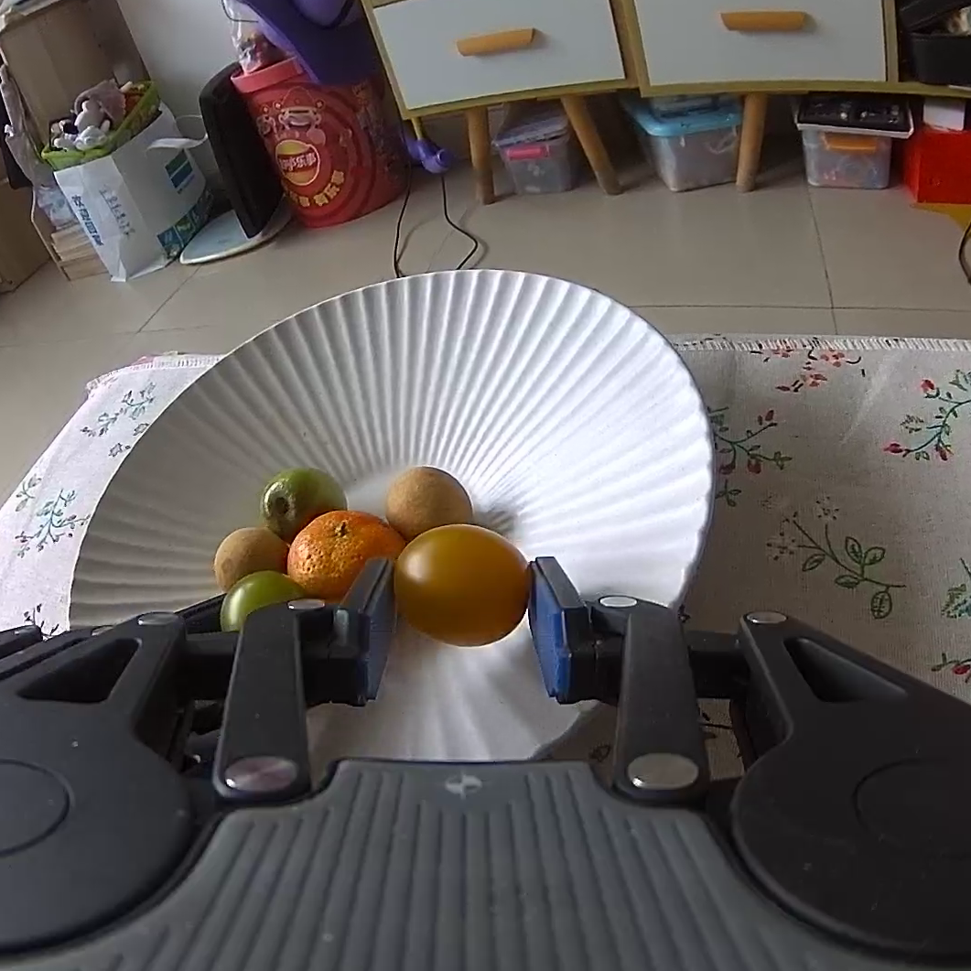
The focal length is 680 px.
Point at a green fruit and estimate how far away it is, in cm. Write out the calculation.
Pixel: (300, 494)
Endpoints: (262, 521), (333, 478)
Size in the image = √((333 − 262)² + (521 − 478)²) = 83 px
Real size ≈ 2.7 cm
Depth = focal length × real size / size in the image = 680 × 2.7 / 83 = 22.1 cm
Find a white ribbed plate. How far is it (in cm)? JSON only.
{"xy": [529, 386], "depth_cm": 23.1}
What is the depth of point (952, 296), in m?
0.680
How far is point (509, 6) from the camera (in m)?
0.841
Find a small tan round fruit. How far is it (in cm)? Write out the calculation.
Pixel: (427, 498)
Endpoints: (386, 511), (464, 489)
Size in the image = √((464 − 386)² + (511 − 489)²) = 81 px
Real size ≈ 2.4 cm
Depth = focal length × real size / size in the image = 680 × 2.4 / 81 = 20.1 cm
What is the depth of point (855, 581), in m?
0.167
